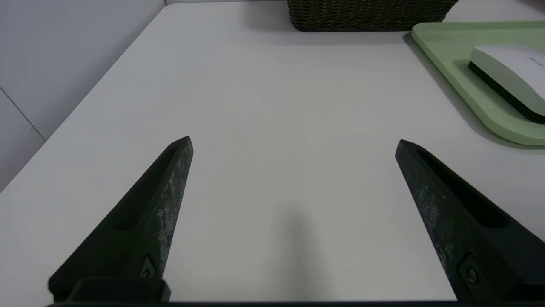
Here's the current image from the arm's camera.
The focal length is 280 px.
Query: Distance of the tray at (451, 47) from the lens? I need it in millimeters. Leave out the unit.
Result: 378
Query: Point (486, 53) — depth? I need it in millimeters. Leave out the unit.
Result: 305
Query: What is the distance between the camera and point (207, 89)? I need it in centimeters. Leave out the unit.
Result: 32.0
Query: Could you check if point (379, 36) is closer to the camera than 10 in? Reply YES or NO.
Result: NO
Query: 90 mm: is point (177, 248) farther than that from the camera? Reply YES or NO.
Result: YES
